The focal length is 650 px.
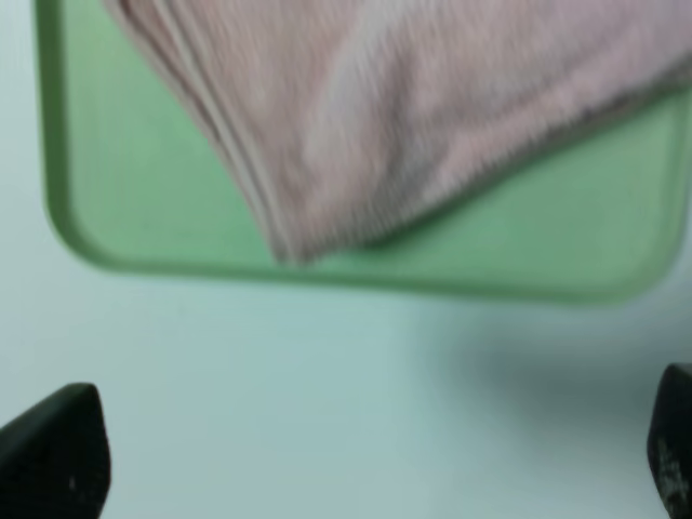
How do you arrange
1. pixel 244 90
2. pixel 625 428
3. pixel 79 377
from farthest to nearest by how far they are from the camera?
1. pixel 79 377
2. pixel 244 90
3. pixel 625 428

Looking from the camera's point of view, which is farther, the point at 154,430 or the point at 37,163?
the point at 37,163

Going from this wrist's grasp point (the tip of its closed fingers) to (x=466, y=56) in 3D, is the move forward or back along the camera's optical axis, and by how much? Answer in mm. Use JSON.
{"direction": "forward", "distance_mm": 123}

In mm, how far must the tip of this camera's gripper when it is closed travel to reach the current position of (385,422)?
193

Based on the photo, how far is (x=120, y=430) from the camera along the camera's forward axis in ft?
0.33

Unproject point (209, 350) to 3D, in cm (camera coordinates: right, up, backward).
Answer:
(-6.9, -4.2, -31.8)

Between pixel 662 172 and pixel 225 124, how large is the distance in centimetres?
17.8

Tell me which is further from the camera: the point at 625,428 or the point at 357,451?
the point at 357,451

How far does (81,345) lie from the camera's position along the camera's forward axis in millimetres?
328

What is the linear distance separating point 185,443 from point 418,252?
0.505 feet

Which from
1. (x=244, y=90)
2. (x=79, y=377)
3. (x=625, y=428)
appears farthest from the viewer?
(x=79, y=377)

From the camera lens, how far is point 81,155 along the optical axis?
30.4cm

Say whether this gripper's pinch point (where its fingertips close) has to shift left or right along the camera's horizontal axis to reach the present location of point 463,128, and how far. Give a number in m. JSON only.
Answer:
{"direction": "right", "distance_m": 0.040}

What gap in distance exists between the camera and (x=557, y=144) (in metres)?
0.27

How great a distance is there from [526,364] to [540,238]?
0.06 m

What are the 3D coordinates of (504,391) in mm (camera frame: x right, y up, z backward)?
(69, -58, -298)

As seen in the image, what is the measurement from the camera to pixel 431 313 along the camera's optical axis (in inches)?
11.63

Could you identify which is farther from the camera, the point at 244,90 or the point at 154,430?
the point at 244,90

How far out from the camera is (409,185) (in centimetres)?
26.1

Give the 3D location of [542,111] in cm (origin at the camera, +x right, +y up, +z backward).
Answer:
(7.2, 5.8, -25.0)

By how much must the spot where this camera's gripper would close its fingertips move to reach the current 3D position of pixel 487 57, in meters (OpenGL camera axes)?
(0.047, 0.107, -0.121)

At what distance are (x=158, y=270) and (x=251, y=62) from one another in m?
0.11

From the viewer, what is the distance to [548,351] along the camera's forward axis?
0.29 m

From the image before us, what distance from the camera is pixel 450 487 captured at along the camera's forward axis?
31.3 cm

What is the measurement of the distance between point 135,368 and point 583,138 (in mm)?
233

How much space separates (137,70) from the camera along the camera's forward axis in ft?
0.95

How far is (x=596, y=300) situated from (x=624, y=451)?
0.19 m
